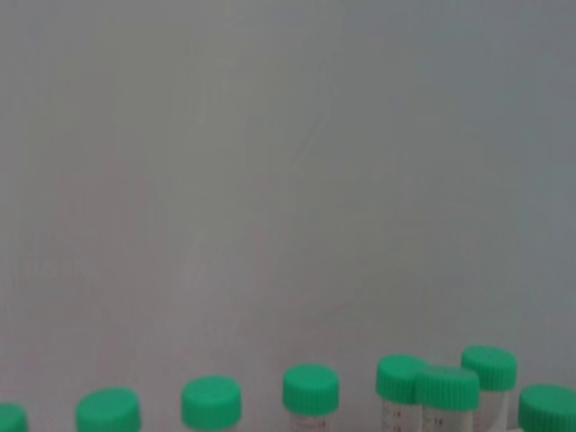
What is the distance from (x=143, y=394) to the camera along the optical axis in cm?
30.6

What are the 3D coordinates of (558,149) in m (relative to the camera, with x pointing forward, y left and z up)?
(0.287, -0.143, 0.036)

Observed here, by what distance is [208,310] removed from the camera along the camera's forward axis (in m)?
0.303

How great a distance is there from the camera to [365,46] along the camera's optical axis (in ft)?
0.910

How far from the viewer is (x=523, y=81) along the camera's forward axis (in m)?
0.281

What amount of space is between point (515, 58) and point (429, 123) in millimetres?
52

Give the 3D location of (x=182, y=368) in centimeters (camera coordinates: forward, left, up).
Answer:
(30.5, 5.5, -8.3)

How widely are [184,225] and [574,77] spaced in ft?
0.704

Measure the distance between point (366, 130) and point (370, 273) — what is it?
7.7 centimetres

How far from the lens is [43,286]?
0.292 m

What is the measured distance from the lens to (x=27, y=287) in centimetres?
29.1

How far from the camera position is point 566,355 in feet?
1.002

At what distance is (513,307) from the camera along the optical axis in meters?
0.301

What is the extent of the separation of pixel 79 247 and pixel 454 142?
0.667ft

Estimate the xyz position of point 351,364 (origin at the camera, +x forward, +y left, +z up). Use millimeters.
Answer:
(306, -39, -81)

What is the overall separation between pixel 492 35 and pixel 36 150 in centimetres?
23.4

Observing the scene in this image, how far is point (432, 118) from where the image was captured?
0.932 ft

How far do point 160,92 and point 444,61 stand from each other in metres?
0.144
